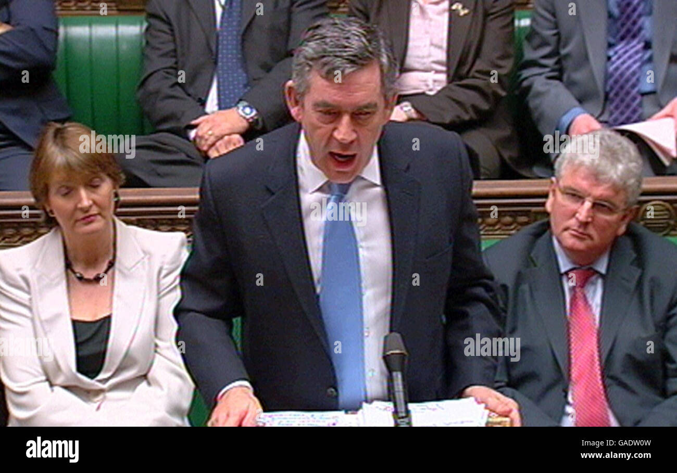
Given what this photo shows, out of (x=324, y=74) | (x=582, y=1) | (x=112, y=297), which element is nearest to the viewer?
(x=324, y=74)

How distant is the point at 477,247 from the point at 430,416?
0.66 m

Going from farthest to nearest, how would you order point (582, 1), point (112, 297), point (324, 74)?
point (582, 1) > point (112, 297) > point (324, 74)

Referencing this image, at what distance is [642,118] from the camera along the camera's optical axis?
235 inches

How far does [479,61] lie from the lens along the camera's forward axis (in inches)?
241

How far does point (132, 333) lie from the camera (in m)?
4.51

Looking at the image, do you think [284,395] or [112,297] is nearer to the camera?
[284,395]

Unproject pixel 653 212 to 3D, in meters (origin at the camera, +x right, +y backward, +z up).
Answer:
(0.62, -5.37, 0.05)

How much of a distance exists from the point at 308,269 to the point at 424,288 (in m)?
0.17

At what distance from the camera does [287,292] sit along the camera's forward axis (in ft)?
12.5

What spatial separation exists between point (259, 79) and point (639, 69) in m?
0.84

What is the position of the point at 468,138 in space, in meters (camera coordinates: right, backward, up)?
(0.29, -6.02, 0.22)

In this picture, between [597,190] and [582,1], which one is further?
[582,1]

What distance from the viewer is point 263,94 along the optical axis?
5.97 m

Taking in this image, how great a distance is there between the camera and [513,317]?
4625mm

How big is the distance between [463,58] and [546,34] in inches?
7.6

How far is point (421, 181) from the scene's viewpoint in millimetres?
3883

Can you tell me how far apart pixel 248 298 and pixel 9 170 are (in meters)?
2.13

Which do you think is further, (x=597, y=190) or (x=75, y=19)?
(x=75, y=19)

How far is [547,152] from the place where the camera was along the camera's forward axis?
6.04 meters

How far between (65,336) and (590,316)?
89 cm

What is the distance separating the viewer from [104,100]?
21.8 feet

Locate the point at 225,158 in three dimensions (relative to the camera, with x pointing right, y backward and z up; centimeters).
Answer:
(-16, -389, 11)
